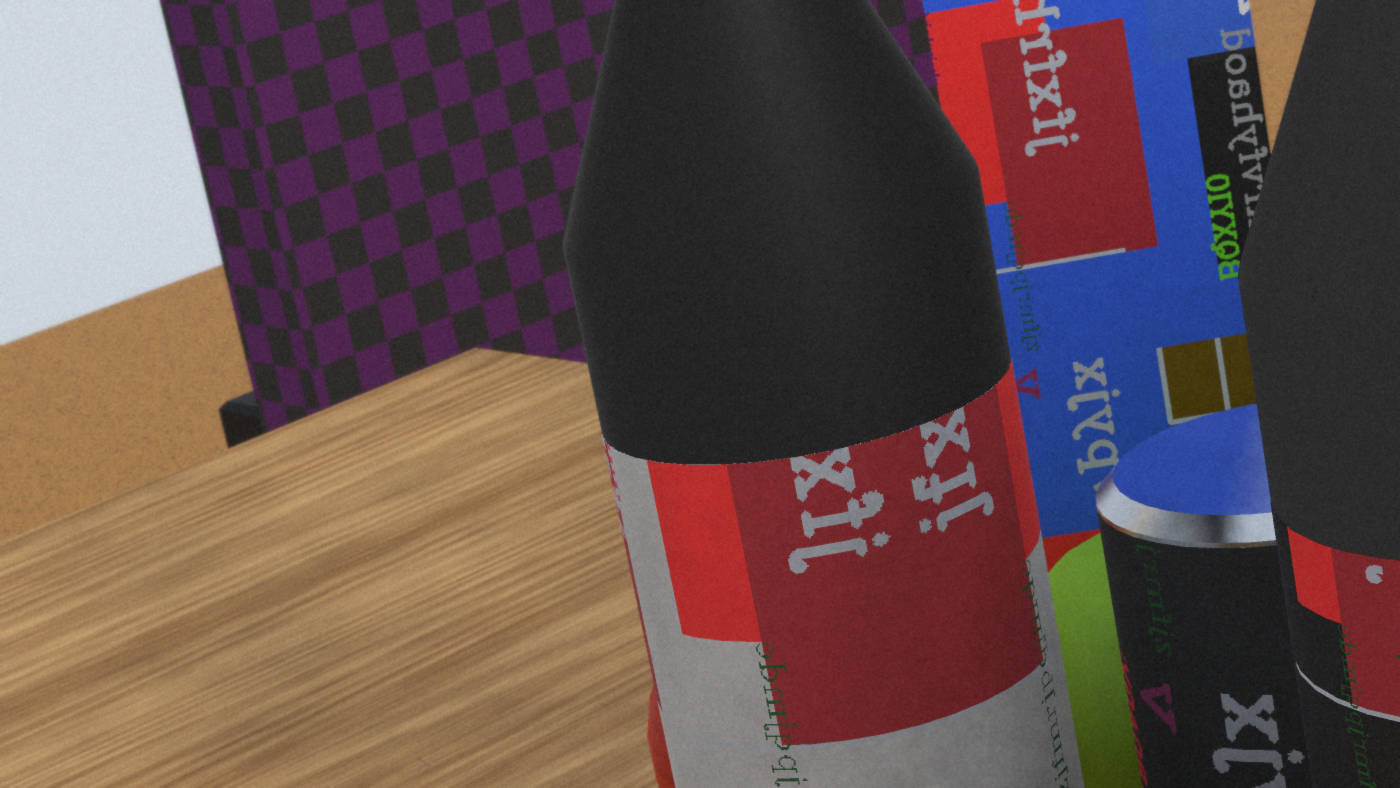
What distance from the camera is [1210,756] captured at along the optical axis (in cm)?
61.6

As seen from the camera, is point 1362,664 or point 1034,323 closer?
point 1362,664

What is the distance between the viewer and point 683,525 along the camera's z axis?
565mm

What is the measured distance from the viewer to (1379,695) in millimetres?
465

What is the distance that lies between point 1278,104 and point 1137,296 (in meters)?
4.59

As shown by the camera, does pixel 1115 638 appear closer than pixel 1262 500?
No

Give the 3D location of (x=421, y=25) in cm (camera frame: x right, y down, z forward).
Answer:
(-14.5, -19.2, 167.5)

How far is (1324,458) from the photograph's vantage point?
459 mm

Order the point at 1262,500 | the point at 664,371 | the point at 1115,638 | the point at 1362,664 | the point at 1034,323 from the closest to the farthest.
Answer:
the point at 1362,664 < the point at 664,371 < the point at 1262,500 < the point at 1115,638 < the point at 1034,323

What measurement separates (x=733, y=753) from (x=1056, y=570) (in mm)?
160

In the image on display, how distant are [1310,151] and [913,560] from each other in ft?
0.43

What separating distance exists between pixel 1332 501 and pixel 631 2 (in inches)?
6.44

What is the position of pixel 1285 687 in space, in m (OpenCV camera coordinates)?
(0.110, 0.055, 0.603)

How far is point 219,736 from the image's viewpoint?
902 millimetres

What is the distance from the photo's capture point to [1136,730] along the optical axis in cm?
63.9

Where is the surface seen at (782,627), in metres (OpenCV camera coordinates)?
(0.014, 0.041, 0.562)

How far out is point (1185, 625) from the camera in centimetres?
60.9

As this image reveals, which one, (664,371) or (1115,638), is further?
(1115,638)

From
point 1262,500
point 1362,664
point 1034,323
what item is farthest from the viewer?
point 1034,323

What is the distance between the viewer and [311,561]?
3.400ft

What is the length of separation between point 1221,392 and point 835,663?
20.9cm

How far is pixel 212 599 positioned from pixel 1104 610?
0.41m

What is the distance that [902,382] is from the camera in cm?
55.3
